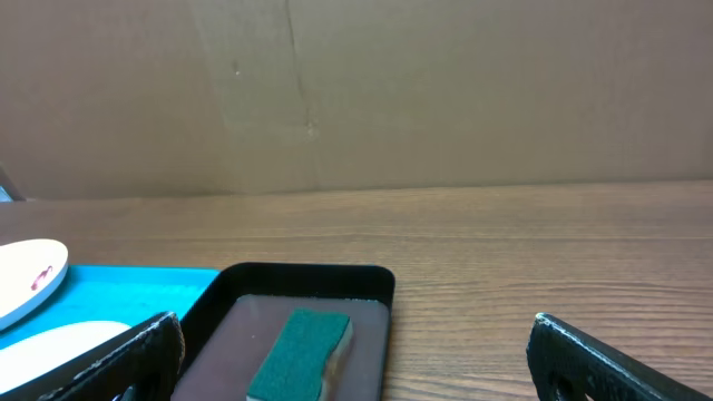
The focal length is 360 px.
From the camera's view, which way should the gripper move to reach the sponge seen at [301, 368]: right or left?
Left.
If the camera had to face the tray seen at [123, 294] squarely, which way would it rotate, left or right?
Left.
